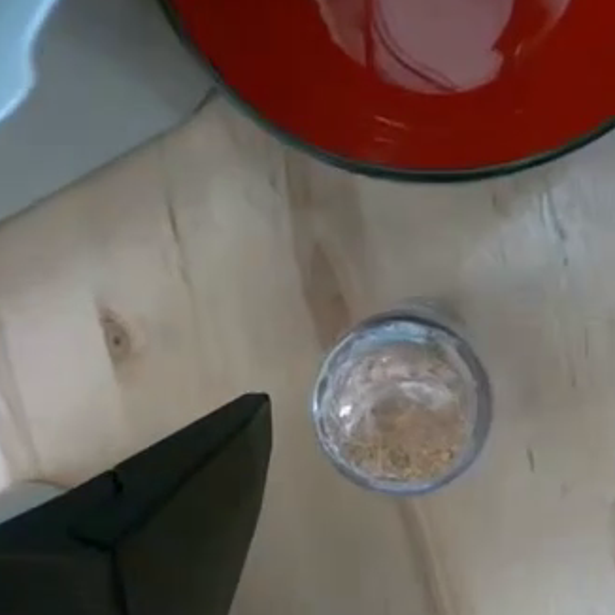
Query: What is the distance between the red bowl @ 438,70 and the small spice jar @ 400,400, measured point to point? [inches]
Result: Looks like 3.1 in.
